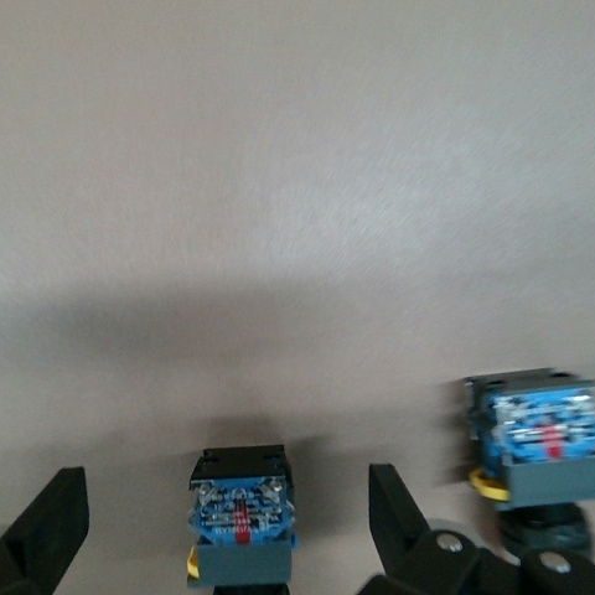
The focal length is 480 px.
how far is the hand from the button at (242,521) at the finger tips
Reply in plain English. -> From the end effector fingertips to the button at (242,521) it is 1.6 centimetres.
